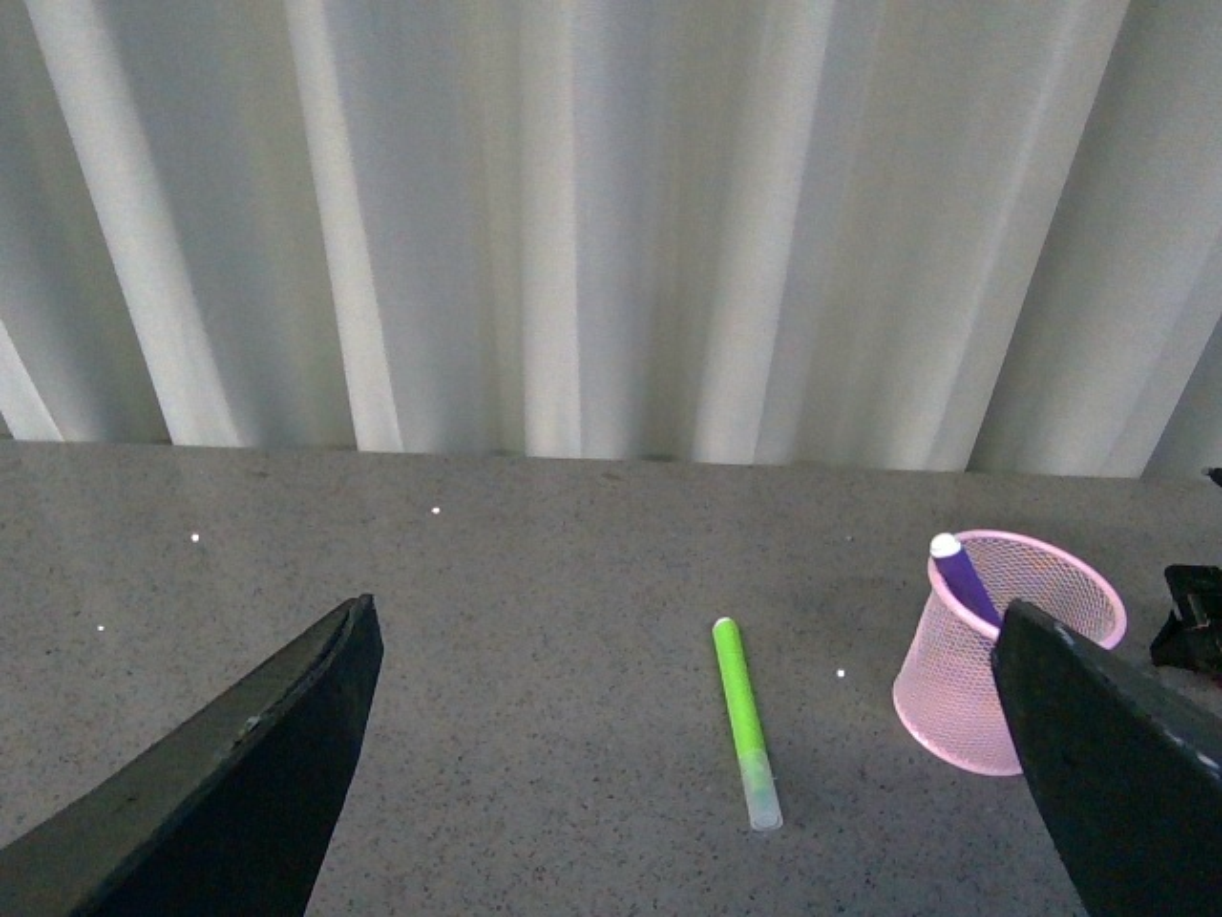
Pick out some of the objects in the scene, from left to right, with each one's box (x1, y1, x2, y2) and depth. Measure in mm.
1. green marker: [712, 617, 783, 831], 399 mm
2. pink mesh cup: [894, 531, 1127, 776], 389 mm
3. purple marker: [930, 533, 1002, 629], 369 mm
4. black object: [1149, 565, 1222, 674], 441 mm

